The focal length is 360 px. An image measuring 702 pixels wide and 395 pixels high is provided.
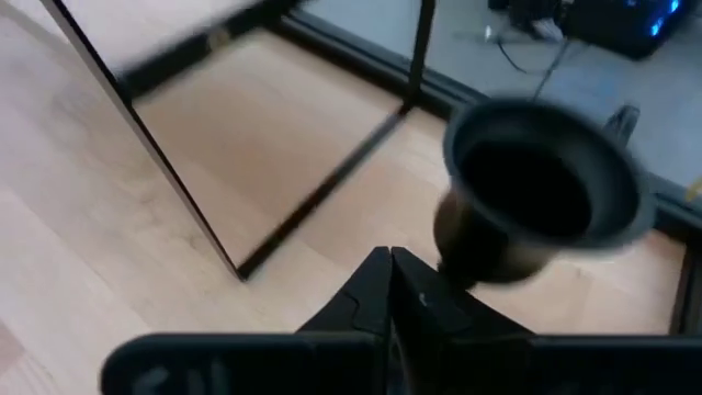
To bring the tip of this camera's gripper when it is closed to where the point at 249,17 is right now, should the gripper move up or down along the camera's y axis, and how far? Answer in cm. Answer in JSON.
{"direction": "up", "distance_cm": 8.1}

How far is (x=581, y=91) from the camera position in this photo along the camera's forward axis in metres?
1.586

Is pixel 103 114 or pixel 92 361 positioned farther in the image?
pixel 103 114

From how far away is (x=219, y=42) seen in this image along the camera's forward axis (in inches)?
4.63

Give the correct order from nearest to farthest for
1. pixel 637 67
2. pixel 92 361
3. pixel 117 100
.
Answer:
pixel 117 100 < pixel 92 361 < pixel 637 67

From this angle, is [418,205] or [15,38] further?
[15,38]

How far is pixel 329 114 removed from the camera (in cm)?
30.4

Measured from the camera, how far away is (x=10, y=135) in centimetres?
27.6

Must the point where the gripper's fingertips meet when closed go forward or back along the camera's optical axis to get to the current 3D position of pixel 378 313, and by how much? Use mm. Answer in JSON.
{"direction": "back", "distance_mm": 45}

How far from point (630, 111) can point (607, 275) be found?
124 millimetres

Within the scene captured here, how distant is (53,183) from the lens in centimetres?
25.2

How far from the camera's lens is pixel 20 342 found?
0.194m

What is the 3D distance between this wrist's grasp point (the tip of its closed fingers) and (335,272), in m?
0.122

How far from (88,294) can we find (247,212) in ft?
0.342

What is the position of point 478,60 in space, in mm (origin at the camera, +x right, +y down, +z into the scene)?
(590, -663, 1685)

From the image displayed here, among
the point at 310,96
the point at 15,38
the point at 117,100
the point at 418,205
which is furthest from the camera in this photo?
the point at 15,38

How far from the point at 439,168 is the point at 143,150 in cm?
23.0

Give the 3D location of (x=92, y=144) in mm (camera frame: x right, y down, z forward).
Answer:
(-206, -43, 274)

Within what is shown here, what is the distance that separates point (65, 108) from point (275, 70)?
179 mm

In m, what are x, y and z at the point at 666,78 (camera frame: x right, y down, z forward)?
(1.474, -0.575, 1.665)

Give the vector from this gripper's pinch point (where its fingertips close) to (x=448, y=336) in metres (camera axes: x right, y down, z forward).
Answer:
(0.004, 0.004, -0.052)

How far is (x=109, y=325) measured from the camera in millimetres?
201

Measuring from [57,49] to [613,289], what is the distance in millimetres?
510

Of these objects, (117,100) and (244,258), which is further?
(244,258)

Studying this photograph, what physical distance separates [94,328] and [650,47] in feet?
7.494

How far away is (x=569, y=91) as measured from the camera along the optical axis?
1.583 meters

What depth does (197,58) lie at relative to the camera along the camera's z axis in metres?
0.115
